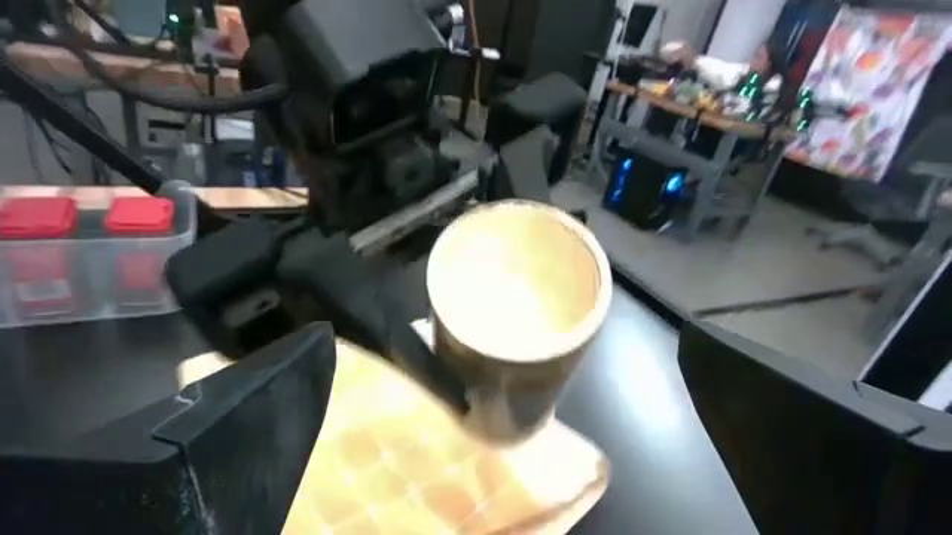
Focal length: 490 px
If the hand keeps moving straight where it points, how far until the fingertips are level with the lid near [140, 216]?
A. 16.3 centimeters
B. 31.7 centimeters
Answer: B. 31.7 centimeters
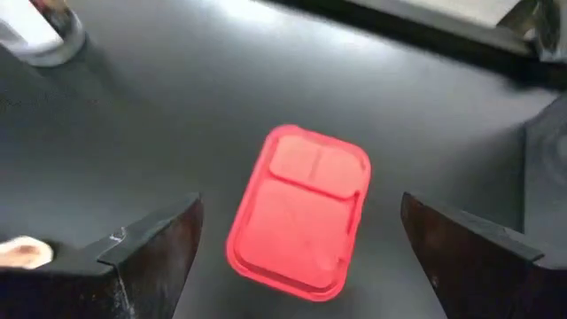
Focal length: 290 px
If the hand keeps moving straight where it points, how far until the fingertips are level with the small red tin near [299, 210], in cm?
Answer: 0.5 centimeters
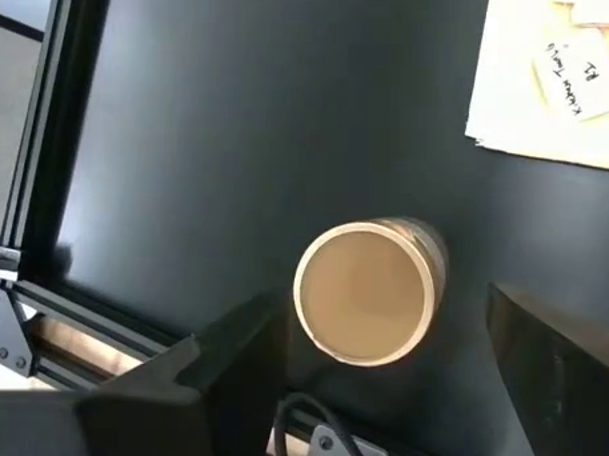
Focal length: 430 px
If the hand keeps moving straight where it points, how far until the fingertips are level with the tan-topped jar near [368, 291]?
A. 6.0 centimeters
B. 11.5 centimeters
Answer: A. 6.0 centimeters
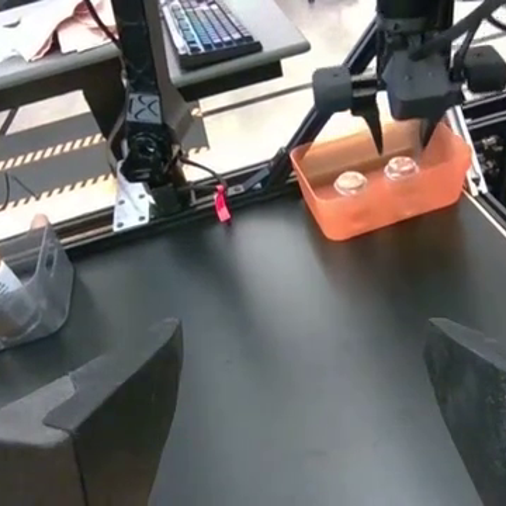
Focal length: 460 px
If the hand keeps moving straight where it points, how far until the fingertips are level with the orange bin near [374, 211]?
A. 12.5 centimeters
B. 7.0 centimeters
C. 22.5 centimeters
D. 40.5 centimeters
Answer: D. 40.5 centimeters
